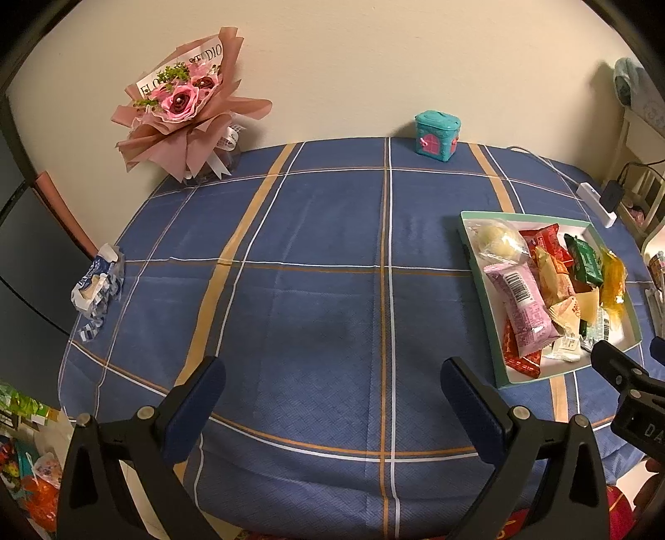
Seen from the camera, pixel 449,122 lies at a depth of 37.1cm.
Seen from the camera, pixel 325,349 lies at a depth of 26.2cm.
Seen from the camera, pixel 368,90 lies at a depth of 42.9cm.
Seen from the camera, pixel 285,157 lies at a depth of 51.4cm.
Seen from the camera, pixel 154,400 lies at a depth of 24.4cm.
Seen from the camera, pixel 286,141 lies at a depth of 55.5cm.
